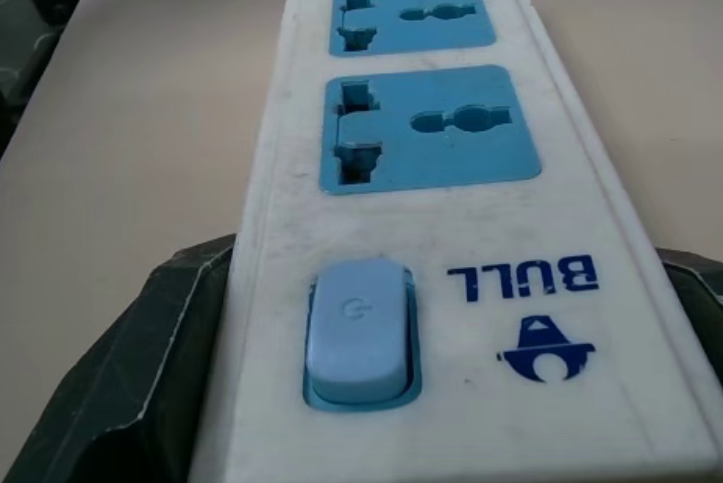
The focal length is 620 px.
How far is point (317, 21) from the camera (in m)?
0.130
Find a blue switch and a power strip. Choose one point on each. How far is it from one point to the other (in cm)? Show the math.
Blue switch: at (358, 319), depth ≈ 6.6 cm
Power strip: at (442, 236), depth ≈ 7.8 cm
Difference in the image plane ≈ 1.3 cm
Depth difference = 7.8 - 6.6 = 1.2 cm
Distance = sqrt(difference in the image plane^2 + depth difference^2) = sqrt(1.3^2 + 1.2^2) = 1.8 cm
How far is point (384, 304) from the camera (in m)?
0.067
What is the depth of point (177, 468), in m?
0.061
